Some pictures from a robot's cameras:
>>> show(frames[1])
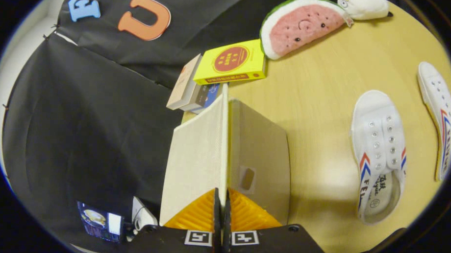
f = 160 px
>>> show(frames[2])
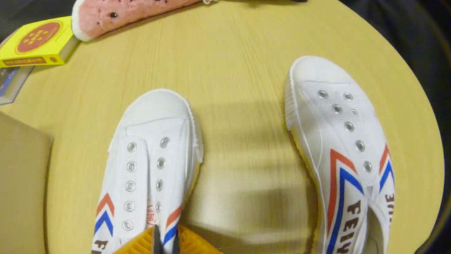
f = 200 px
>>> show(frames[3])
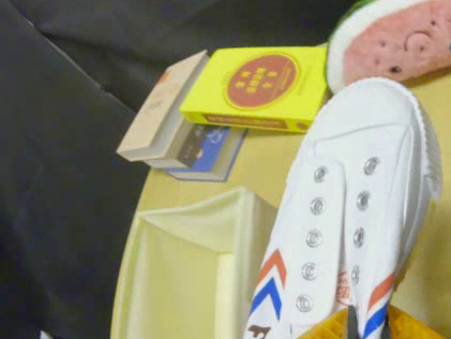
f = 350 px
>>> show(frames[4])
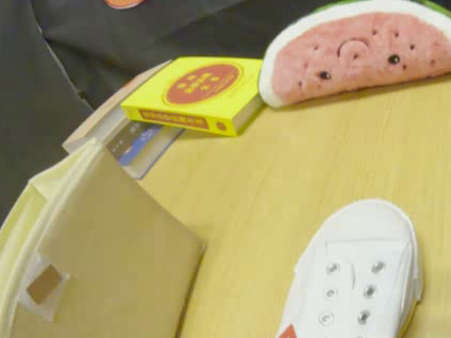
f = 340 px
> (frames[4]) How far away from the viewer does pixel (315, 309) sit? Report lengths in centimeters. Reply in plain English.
It's about 17.6 cm away.
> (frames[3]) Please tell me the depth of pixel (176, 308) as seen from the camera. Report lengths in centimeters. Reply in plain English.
I'd estimate 41.3 cm.
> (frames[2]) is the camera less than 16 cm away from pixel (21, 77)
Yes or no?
no
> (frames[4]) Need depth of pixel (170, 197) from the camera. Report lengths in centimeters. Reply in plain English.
About 48.9 cm from the camera.
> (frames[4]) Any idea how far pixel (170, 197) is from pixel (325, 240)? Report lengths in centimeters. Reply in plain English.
Best guess: 31.0 cm.
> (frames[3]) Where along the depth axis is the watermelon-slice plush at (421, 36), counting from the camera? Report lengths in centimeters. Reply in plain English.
Its depth is about 36.3 cm.
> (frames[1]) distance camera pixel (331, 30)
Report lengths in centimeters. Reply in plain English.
I'd say 27.6 cm.
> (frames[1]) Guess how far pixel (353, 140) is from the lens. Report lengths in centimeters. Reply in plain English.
It's about 20.5 cm away.
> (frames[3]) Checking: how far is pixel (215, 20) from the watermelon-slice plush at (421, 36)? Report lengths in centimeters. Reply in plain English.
I get 55.2 cm.
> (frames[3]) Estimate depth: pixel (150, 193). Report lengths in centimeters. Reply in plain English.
Pixel (150, 193) sits about 83.9 cm away.
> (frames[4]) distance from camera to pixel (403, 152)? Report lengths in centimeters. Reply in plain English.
Roughly 30.8 cm.
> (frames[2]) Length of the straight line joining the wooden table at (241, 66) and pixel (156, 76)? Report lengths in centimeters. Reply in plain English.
11.4 cm
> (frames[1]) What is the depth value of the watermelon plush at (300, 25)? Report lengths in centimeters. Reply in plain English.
That's 29.3 cm.
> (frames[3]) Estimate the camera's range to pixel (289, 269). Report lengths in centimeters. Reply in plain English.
The camera is 15.4 cm from pixel (289, 269).
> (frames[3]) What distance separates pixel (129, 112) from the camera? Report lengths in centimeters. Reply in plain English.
About 117.5 cm.
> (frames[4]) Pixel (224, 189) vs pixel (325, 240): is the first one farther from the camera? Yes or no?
yes
